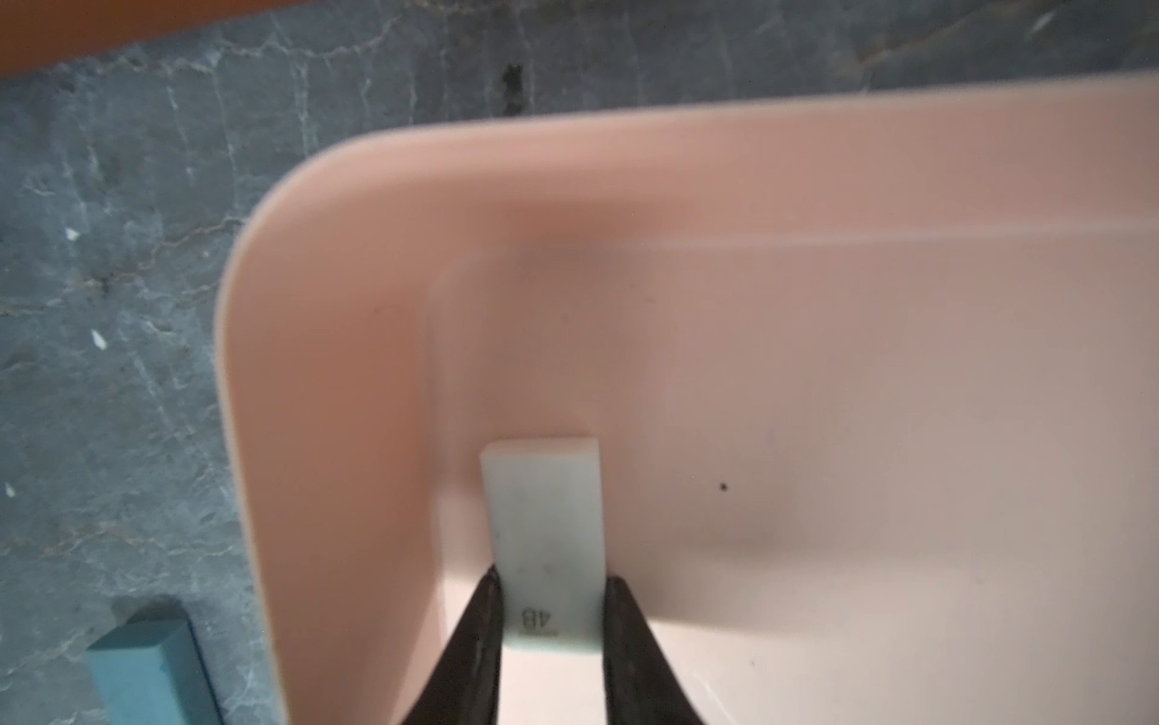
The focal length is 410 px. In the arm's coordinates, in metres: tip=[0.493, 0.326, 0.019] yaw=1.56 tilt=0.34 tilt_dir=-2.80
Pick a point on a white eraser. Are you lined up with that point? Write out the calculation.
White eraser: at (544, 533)
Going straight down, the gripper lands at: (562, 595)
Offset right in the image ~ -0.003 m
Offset up in the image ~ 0.020 m
Image right, in the arm's axes = (cos(yaw), sin(yaw)) = (cos(1.56), sin(1.56)) = (0.011, 1.000)
Image up, in the arm's axes = (-sin(yaw), cos(yaw)) = (-1.000, 0.011)
Move = offset right * image right + offset up * image up = -0.003 * (0.011, 1.000) + 0.020 * (-1.000, 0.011) = (-0.020, -0.003) m
Target = tip + move = (0.493, 0.326) + (-0.020, -0.003) = (0.473, 0.323) m
Length of the move = sqrt((-0.020)**2 + (-0.003)**2) = 0.02022 m
Lined up (within 0.02 m)? 0.02022 >= 0.02, so no
